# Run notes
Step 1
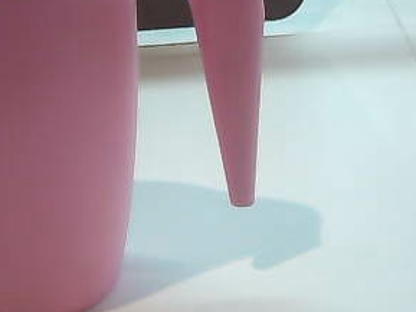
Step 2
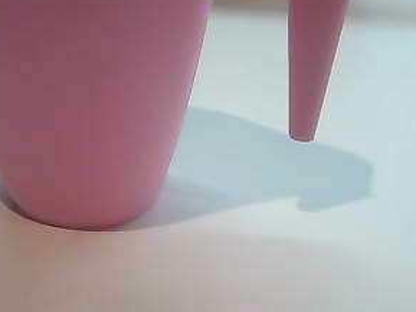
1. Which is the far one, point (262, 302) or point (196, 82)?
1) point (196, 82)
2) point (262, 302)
1) point (196, 82)
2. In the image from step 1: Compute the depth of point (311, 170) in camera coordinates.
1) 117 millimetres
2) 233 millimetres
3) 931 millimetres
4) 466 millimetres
4) 466 millimetres
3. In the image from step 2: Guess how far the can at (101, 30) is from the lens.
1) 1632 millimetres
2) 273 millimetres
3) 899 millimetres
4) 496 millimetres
2) 273 millimetres
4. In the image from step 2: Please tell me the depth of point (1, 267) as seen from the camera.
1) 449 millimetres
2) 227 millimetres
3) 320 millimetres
3) 320 millimetres
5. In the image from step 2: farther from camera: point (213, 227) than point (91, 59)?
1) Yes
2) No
1) Yes
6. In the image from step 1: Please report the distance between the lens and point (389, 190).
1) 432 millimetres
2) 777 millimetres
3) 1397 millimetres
1) 432 millimetres
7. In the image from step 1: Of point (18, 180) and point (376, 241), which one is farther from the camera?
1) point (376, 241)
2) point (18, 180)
1) point (376, 241)
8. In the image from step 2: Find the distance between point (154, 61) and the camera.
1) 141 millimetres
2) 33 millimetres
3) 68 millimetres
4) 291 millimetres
4) 291 millimetres
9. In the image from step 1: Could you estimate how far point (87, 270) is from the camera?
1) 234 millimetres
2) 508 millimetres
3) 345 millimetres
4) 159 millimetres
3) 345 millimetres
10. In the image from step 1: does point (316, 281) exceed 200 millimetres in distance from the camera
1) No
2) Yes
2) Yes
